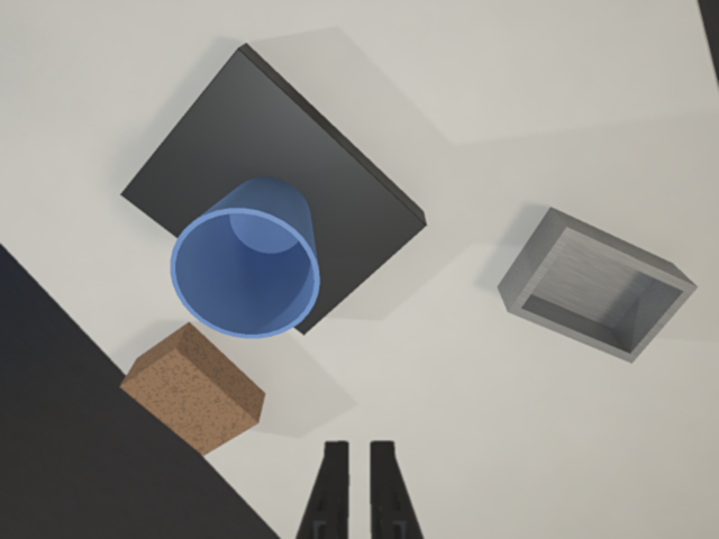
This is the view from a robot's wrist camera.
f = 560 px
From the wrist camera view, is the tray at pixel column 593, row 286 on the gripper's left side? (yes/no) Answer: no
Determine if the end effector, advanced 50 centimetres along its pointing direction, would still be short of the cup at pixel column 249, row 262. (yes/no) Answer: no
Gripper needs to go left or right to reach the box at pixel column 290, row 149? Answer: My answer: left.
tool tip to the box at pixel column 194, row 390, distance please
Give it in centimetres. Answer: roughly 34.8 centimetres
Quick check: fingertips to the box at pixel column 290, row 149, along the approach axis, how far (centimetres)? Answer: Estimated 26.5 centimetres.
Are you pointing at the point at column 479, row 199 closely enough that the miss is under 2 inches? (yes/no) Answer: no
